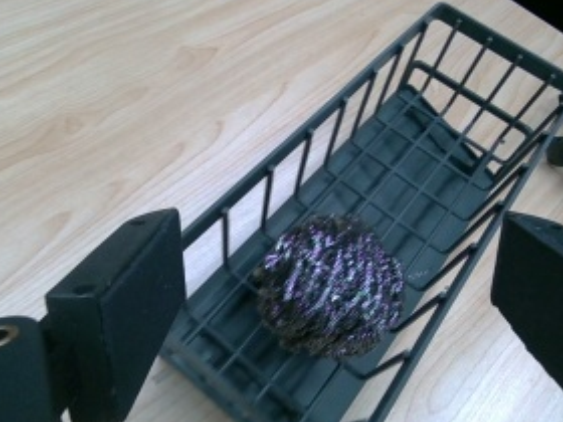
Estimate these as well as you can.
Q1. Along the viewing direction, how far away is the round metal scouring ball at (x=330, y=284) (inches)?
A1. 6.5 in

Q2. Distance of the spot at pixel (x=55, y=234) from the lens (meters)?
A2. 0.259 m

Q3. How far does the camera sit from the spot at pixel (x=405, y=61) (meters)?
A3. 0.371 m

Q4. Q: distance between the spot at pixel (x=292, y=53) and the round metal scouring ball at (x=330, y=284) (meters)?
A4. 0.251 m

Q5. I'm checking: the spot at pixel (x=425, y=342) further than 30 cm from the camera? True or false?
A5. False

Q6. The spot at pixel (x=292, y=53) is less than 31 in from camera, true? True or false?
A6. True

